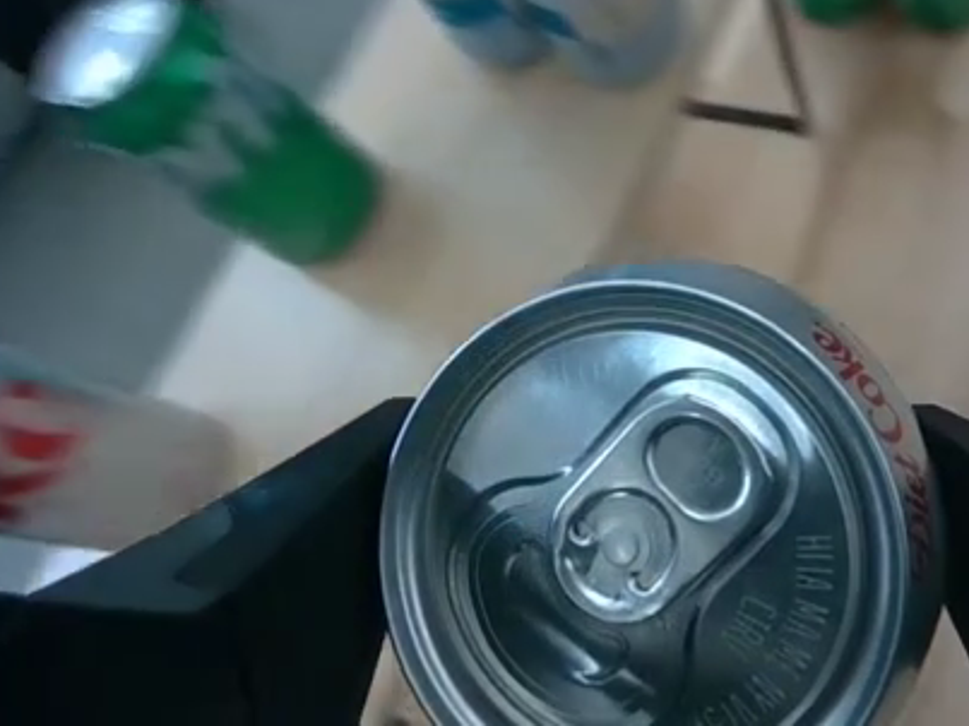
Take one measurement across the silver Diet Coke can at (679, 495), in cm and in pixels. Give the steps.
True size ≈ 5.9 cm
Edge pixels: (388, 495), (934, 495)
Size in pixels = 934 − 388 = 546 px
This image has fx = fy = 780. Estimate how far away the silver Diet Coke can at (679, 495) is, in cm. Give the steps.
Depth = focal length × true size ÷ size in pixels = 780 × 5.9 ÷ 546 = 8.4 cm
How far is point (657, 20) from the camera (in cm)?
30.9
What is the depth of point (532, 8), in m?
0.302
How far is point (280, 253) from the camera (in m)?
0.338
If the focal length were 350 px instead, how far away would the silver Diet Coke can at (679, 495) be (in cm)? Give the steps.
Depth = focal length × true size ÷ size in pixels = 350 × 5.9 ÷ 546 = 3.8 cm
